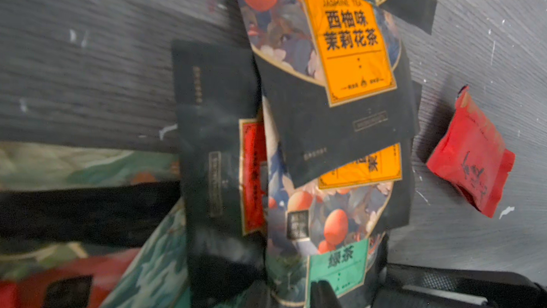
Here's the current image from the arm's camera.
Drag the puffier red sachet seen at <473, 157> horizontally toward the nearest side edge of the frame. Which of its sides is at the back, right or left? left
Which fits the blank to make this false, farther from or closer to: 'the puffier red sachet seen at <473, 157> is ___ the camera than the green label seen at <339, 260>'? closer to
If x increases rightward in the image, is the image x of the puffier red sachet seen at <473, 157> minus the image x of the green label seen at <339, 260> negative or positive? positive
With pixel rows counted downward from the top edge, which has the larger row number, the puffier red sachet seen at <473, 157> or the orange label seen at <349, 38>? the puffier red sachet
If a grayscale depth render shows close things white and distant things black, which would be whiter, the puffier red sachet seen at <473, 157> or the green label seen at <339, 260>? the green label
